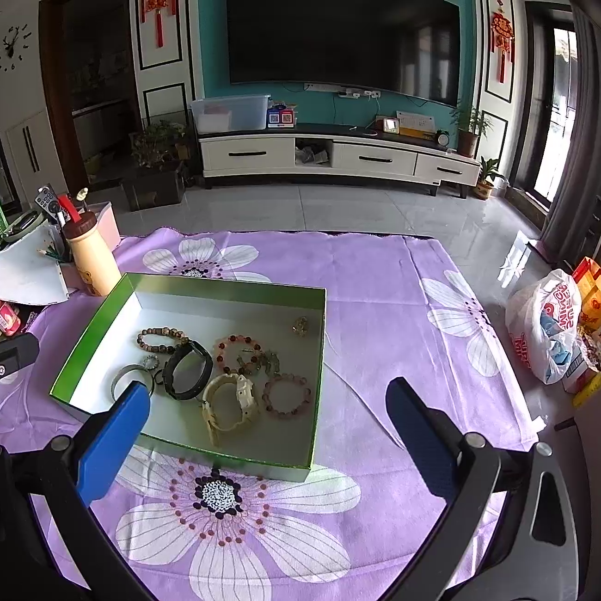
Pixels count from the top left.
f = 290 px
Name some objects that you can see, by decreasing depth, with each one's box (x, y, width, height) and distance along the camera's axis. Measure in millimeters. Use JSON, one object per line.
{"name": "potted plant", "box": [474, 157, 26, 43], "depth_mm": 1742}
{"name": "potted plant", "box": [123, 120, 66, 91], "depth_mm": 1662}
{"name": "white tv cabinet", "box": [198, 123, 282, 75], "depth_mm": 1594}
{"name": "potted plant", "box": [453, 105, 39, 53], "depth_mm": 1485}
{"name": "clear plastic bin", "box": [191, 95, 79, 39], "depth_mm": 1466}
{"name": "beige bottle", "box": [63, 211, 58, 85], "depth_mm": 405}
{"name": "green box", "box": [50, 273, 275, 209], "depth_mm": 372}
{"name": "beaded bracelet", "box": [137, 327, 53, 28], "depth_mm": 368}
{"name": "black wristband", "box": [163, 340, 50, 60], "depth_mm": 339}
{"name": "beaded bracelet", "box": [215, 335, 49, 40], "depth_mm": 330}

